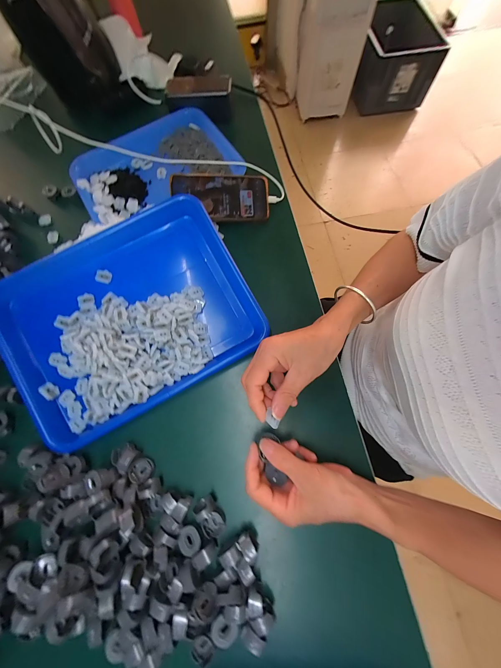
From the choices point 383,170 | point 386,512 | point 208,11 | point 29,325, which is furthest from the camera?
point 383,170

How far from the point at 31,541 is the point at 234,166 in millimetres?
628

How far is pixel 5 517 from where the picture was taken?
0.927ft

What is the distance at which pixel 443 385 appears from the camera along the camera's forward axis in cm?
22.7

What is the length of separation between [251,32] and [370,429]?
93.97 inches

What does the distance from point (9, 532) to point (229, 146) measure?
667 mm

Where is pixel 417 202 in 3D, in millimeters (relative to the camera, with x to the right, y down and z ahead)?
(1009, -792, 1412)

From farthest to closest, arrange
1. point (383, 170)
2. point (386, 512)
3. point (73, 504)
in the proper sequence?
point (383, 170)
point (73, 504)
point (386, 512)

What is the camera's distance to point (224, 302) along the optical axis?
1.189 ft

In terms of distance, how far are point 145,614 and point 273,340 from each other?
32.6 centimetres

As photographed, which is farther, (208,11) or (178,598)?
(208,11)

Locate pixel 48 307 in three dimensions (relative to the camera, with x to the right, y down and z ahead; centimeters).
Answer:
(-28.7, -3.7, 33.3)

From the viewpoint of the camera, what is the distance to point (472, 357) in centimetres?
20.4

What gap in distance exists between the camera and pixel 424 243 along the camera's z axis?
28.7 cm

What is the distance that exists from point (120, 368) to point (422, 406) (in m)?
0.364

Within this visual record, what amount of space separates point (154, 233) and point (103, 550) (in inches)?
15.69

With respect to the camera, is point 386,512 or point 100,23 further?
point 100,23

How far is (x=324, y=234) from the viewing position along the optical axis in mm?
1232

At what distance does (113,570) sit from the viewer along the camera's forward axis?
254 mm

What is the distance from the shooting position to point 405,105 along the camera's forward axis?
4.599 feet

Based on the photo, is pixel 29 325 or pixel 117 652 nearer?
pixel 117 652

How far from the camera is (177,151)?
465 millimetres

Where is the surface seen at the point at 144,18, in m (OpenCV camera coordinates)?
(-0.347, -1.032, 0.767)
